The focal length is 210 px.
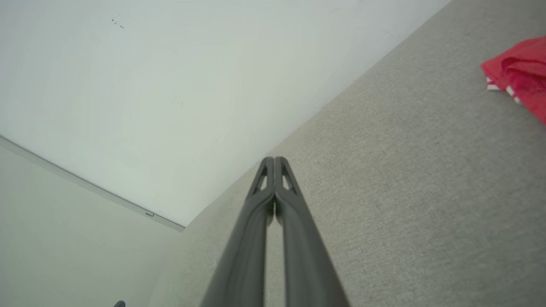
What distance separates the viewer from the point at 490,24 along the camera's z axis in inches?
9.00

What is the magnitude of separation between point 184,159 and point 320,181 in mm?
670

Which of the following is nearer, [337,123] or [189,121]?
[337,123]

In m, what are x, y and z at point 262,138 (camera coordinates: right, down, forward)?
(-0.032, -0.041, 0.723)

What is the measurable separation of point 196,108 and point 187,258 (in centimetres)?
44.2

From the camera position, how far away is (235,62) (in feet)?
1.929

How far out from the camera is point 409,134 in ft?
0.737

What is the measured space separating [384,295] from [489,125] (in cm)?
16.6

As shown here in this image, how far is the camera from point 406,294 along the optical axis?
0.492ft

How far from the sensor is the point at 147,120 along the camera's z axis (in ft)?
2.391

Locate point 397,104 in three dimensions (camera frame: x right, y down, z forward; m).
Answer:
(0.162, -0.060, 0.267)

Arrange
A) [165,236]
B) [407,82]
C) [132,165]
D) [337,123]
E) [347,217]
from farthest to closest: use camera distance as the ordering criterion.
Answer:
[165,236] > [132,165] > [337,123] > [407,82] > [347,217]

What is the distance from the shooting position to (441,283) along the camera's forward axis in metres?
0.138

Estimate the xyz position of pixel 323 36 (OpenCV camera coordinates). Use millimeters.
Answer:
(132, -293, 531)

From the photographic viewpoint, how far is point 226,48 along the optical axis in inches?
22.42

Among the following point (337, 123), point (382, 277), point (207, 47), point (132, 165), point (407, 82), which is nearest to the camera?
point (382, 277)

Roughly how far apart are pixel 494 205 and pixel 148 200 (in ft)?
3.779

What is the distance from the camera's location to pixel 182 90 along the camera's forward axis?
2.142 ft

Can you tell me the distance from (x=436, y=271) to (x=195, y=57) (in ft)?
2.169

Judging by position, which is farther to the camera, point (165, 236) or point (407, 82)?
point (165, 236)

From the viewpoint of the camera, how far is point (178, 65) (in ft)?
1.992

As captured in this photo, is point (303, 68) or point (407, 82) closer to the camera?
point (407, 82)

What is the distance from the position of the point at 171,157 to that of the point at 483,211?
86.8 centimetres
